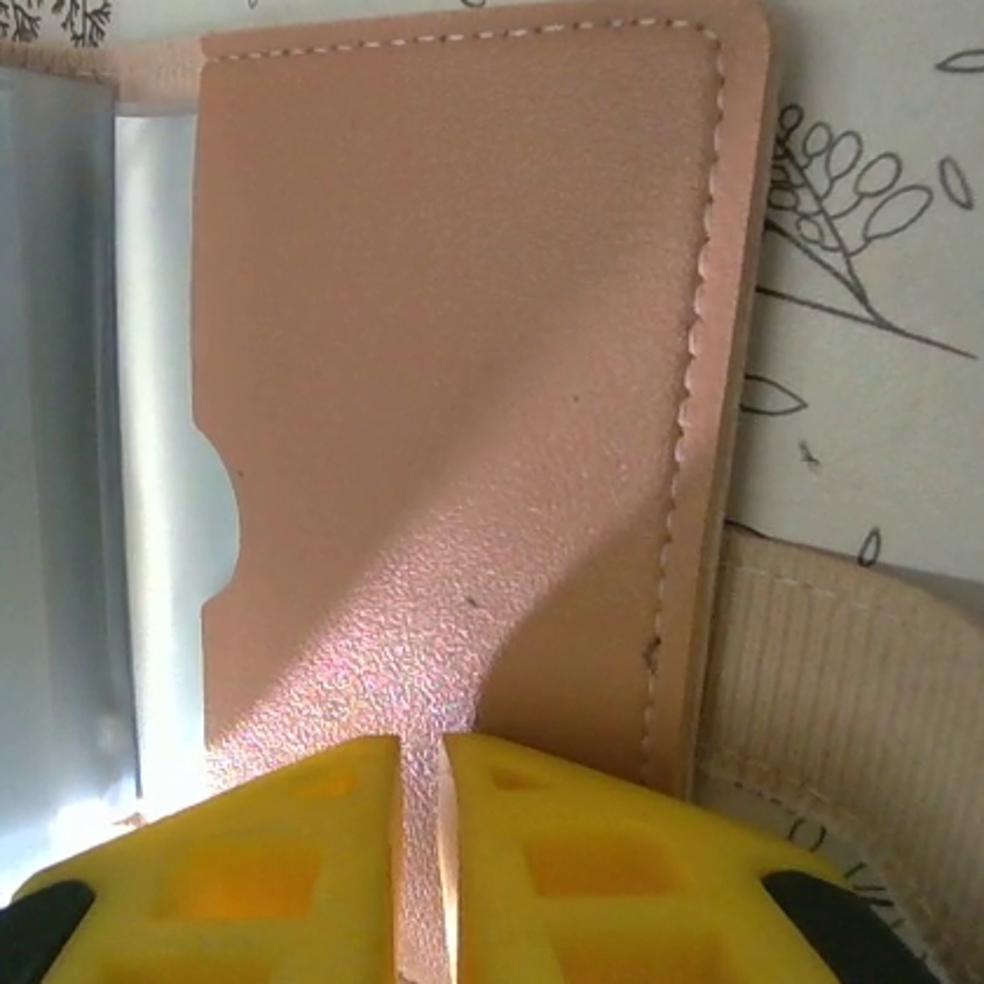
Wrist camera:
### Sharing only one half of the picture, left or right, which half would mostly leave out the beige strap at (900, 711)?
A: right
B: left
B

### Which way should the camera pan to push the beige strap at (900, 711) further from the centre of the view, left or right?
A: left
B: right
A

